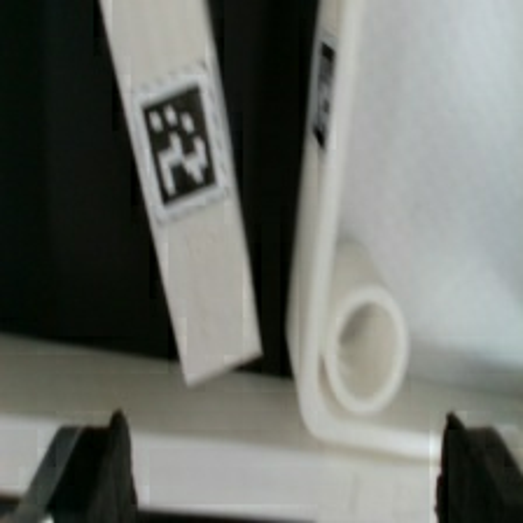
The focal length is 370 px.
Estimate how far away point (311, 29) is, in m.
0.148
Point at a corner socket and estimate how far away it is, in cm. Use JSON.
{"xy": [363, 351], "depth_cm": 16.7}
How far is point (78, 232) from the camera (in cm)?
15.8
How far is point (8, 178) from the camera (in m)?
0.150
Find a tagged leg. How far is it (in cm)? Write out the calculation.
Location: (187, 199)
Edges: (142, 193), (234, 175)
Apparent size = √((234 - 142)² + (193 - 175)²) = 94 px
True size ≈ 3.2 cm
Depth = focal length · true size / apparent size = 370 · 3.2 / 94 = 12.6 cm
